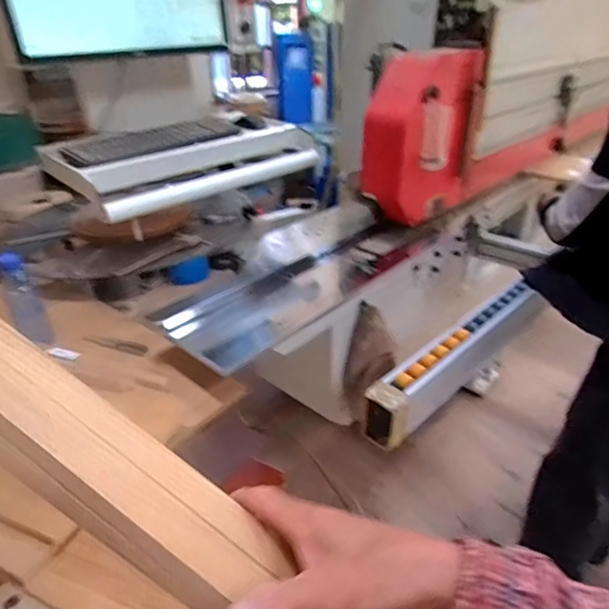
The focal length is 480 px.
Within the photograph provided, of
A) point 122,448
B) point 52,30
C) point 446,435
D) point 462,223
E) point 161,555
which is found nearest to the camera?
point 161,555

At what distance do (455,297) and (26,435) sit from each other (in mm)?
1335

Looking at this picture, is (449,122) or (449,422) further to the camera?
(449,422)

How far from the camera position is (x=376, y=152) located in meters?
1.12

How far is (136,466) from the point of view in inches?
13.11

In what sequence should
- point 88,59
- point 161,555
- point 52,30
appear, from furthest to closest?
1. point 88,59
2. point 52,30
3. point 161,555

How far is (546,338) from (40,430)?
1.96m

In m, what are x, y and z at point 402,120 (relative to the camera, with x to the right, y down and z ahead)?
(0.219, -0.409, 1.060)

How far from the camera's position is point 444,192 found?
1.22 metres

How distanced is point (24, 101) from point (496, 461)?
2.43 metres

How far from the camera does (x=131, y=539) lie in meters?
0.31

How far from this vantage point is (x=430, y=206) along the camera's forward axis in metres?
1.22

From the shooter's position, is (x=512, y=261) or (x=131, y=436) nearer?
(x=131, y=436)

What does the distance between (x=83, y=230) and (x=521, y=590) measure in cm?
125.5

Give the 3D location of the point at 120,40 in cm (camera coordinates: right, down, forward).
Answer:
(-39.0, -55.7, 100.7)

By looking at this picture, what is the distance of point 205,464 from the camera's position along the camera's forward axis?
5.278 feet

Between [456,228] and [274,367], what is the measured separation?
63.8 cm

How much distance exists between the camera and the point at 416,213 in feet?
3.94

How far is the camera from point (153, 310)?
250.2 centimetres

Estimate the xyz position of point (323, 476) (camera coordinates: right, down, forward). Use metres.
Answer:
(0.066, 0.603, 1.667)

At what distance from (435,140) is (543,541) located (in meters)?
0.99

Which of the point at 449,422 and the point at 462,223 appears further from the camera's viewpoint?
the point at 449,422

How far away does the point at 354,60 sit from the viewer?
4.531 ft
